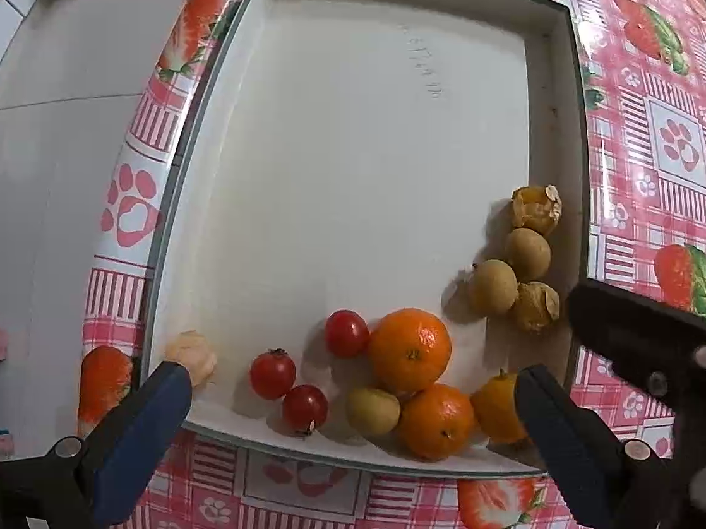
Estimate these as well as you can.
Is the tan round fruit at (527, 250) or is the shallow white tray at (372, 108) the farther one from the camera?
The shallow white tray
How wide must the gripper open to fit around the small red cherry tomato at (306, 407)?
0.9 inches
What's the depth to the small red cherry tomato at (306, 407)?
7.0 inches
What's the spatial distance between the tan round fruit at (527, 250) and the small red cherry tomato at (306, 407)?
5.3 inches
